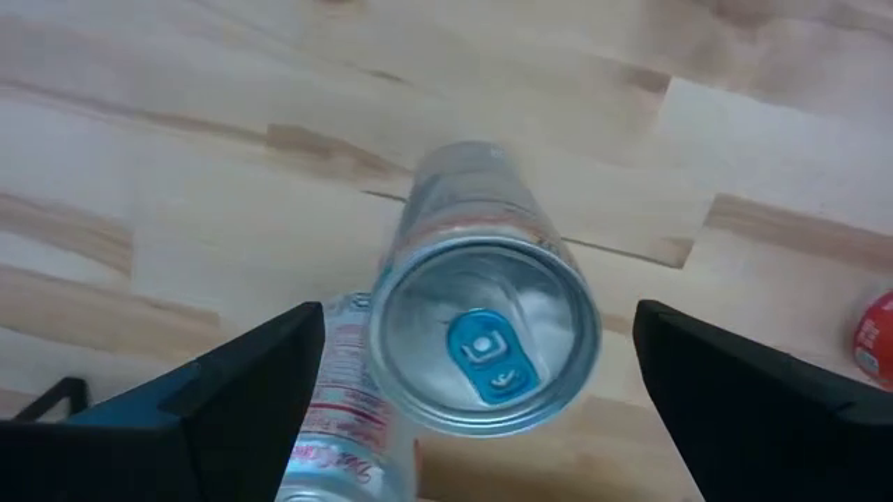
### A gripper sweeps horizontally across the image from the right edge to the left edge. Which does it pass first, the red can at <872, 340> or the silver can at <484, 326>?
The red can.

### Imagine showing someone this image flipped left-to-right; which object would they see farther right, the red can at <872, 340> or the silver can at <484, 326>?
The silver can.

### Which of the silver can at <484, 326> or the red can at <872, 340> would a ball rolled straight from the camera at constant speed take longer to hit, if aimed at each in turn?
The red can.

